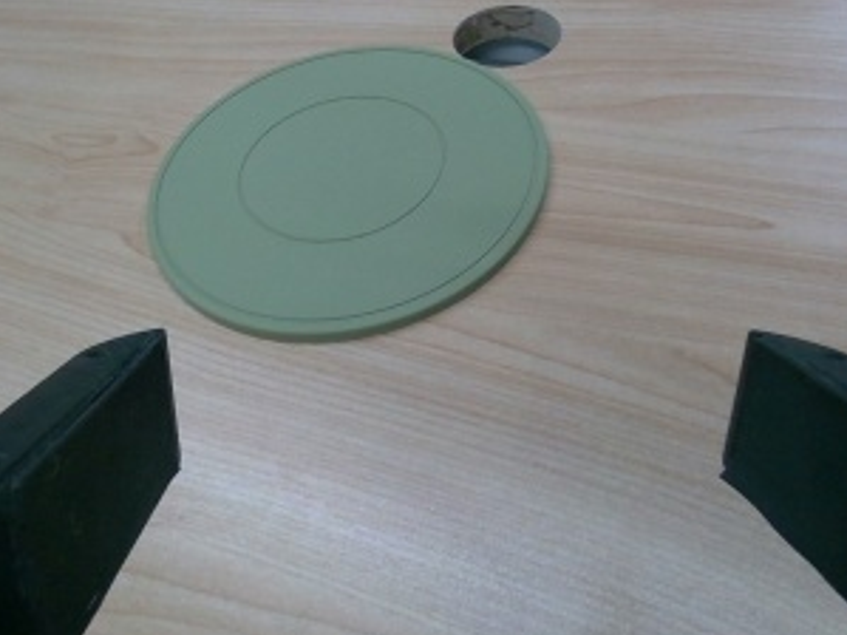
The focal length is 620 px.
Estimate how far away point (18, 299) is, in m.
0.237
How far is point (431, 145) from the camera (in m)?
0.246
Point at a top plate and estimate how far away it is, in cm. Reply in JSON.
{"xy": [349, 194], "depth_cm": 24.0}
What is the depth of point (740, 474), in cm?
8.9
